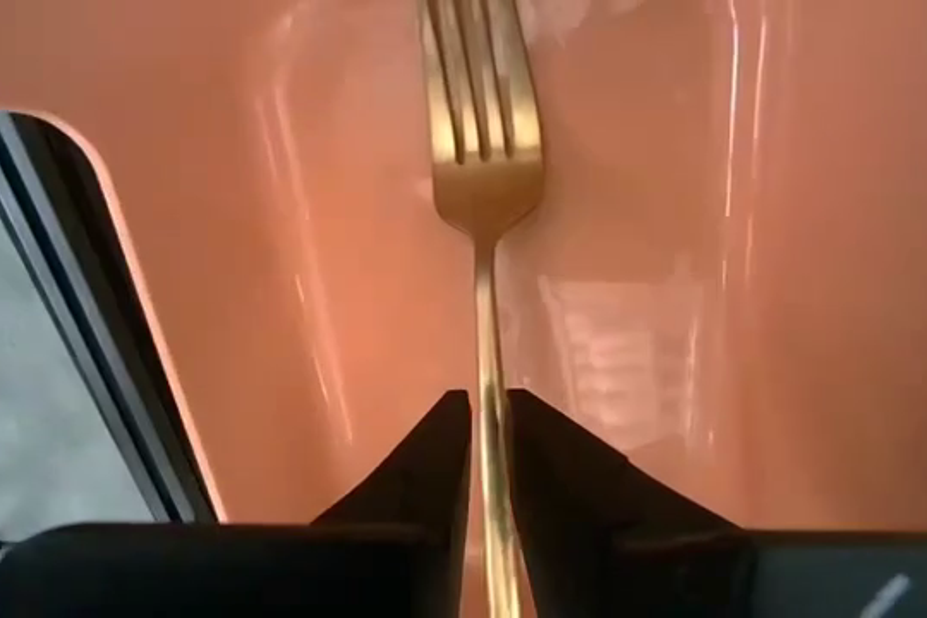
To grab the orange bin near (308, 309), do I steer left or right?
Answer: Left for the orange bin near (308, 309).
In the eye-in-hand camera, how far vertically is the gold fork near (483, 155) from the gripper's approach line?
Answer: Just 0.046 m up.
In the direction the gripper is pointing, how far off is the orange bin near (308, 309)?
Answer: It's 0.065 m.
Give the along-axis distance from the fingertip plane to the gold fork near (483, 155).
Answer: Roughly 0.041 m ahead of the tips.
